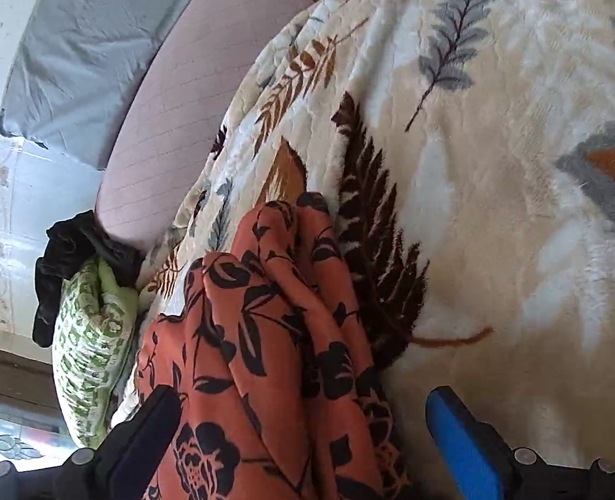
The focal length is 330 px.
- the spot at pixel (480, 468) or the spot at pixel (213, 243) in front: The spot at pixel (480, 468)
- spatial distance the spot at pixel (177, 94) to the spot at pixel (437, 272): 49.5 cm
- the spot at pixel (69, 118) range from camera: 52.2 cm
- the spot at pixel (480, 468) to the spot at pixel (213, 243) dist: 37.5 cm
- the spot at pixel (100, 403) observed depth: 59.7 cm
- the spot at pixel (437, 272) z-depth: 14.5 cm
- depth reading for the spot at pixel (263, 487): 9.6 cm
